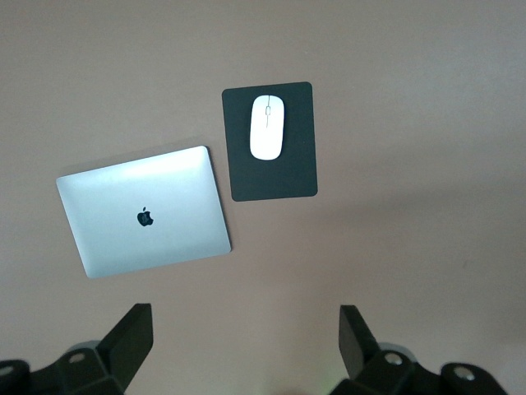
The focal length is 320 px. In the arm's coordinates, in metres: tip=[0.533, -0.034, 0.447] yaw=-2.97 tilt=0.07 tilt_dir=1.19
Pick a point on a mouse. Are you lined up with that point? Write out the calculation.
Mouse: pixel (267, 119)
Where the gripper would land: (268, 198)
Error right in the image ≈ 0.001 m
Error up in the image ≈ 0.146 m
Image right, in the arm's axes = (cos(yaw), sin(yaw)) = (cos(-2.97), sin(-2.97)) = (-0.985, -0.171)
Image up, in the arm's axes = (-sin(yaw), cos(yaw)) = (0.171, -0.985)
Move = error right × image right + error up × image up = 0.001 × (-0.985, -0.171) + 0.146 × (0.171, -0.985) = (0.024, -0.144) m
Target = tip + move = (0.533, -0.034) + (0.024, -0.144) = (0.557, -0.178) m
Length of the move = √(0.024² + (-0.144)²) = 0.146 m
Lined up (within 0.02 m)? 0.146 ≥ 0.02, so no
